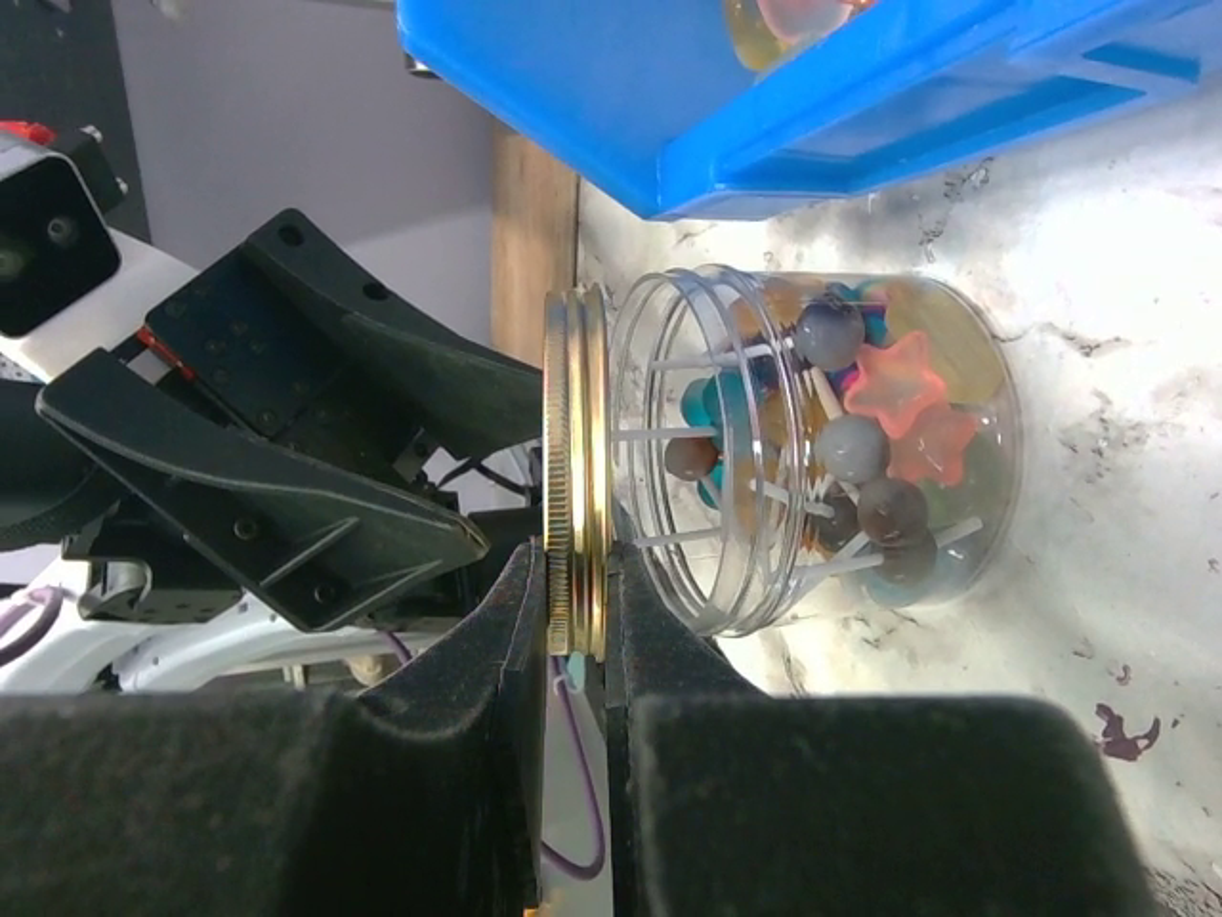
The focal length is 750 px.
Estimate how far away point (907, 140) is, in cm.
12.9
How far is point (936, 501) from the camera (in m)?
0.148
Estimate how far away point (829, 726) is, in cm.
3.3
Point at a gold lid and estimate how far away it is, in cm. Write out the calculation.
Pixel: (575, 335)
Opposite edges: (577, 293), (577, 650)
Size in pixels = 650 − 293 = 357 px
Actual size ≈ 6.8 cm
Distance from the camera = focal length × actual size ÷ size in pixels = 750 × 6.8 ÷ 357 = 14.3 cm
